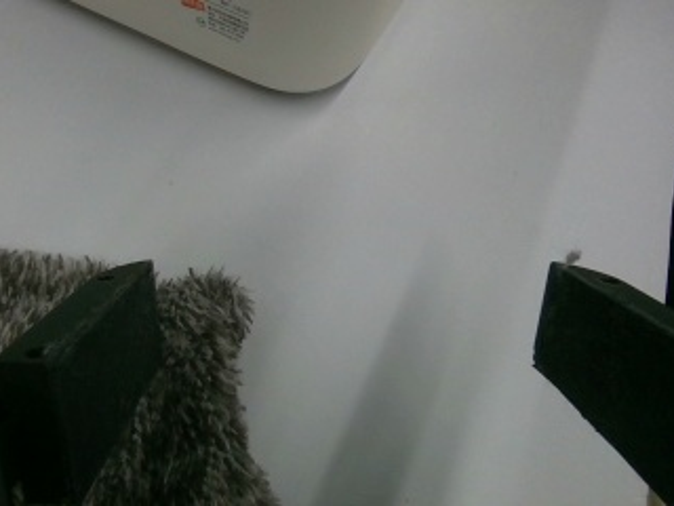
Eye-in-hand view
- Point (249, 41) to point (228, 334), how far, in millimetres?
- 102 mm
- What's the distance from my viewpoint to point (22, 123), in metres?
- 0.162 m
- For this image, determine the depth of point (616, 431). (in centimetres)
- 8.3 cm
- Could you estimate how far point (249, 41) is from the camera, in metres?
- 0.158 m
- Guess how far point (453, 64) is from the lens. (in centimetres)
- 21.4 cm
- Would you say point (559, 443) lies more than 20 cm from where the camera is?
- No
